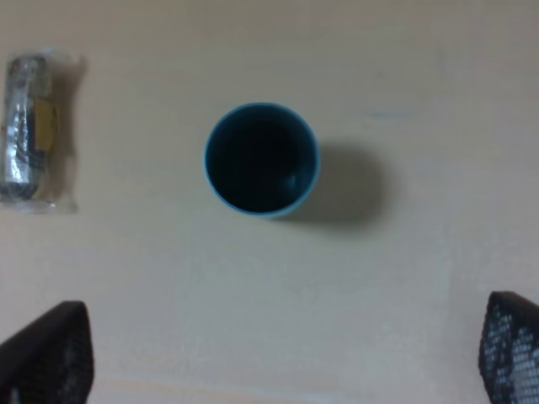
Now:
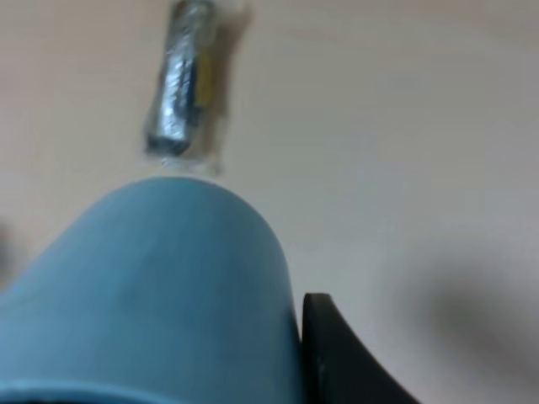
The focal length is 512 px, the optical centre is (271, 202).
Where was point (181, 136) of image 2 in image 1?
[28, 180]
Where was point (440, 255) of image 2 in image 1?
[283, 255]
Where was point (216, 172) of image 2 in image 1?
[70, 210]
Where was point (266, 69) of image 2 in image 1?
[106, 111]
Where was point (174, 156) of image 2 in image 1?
[25, 199]
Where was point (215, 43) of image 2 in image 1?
[53, 93]
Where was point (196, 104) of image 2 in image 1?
[37, 149]
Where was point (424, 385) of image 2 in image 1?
[286, 377]
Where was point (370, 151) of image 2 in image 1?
hidden
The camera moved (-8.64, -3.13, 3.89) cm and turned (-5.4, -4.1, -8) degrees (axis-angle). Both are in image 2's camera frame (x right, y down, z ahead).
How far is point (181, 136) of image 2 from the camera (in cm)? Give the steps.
In image 1: (28, 180)
Lens distortion: small
Without the rotation = (28, 180) rotated by (5.4, 4.1, 8) degrees = (78, 102)
Shift in x = 78 − 181 = -103 px
Pixels from centre = 78 − 271 = -193 px
Depth = (focal length × move right − pixels from centre × move ahead) / shift = (512 × (-8.64) − (-193) × 3.89) / (-103) = (-4423.68 − (-750.77)) / (-103) = -3672.91 / (-103) = 35.7 cm
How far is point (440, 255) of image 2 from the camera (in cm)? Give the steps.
In image 1: (283, 255)
Lens distortion: small
Without the rotation = (283, 255) rotated by (5.4, 4.1, 8) degrees = (315, 211)
Shift in x = 315 − 440 = -125 px
Pixels from centre = 315 − 271 = 44 px
Depth = (focal length × move right − pixels from centre × move ahead) / shift = (512 × (-8.64) − 44 × 3.89) / (-125) = (-4423.68 − 171.16) / (-125) = -4594.84 / (-125) = 36.8 cm
